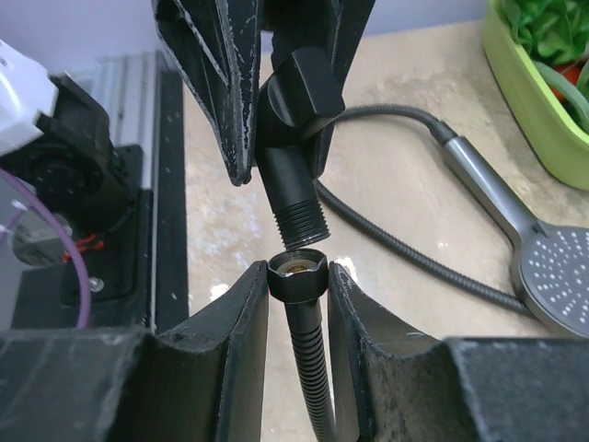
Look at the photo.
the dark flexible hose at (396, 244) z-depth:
0.358 meters
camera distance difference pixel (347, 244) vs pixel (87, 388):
0.342 meters
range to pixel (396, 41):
0.543 meters
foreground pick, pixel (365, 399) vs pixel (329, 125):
Pixel (365, 399)
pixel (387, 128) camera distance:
0.453 meters
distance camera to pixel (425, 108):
0.468 meters
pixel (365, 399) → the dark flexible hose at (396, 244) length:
0.314 meters
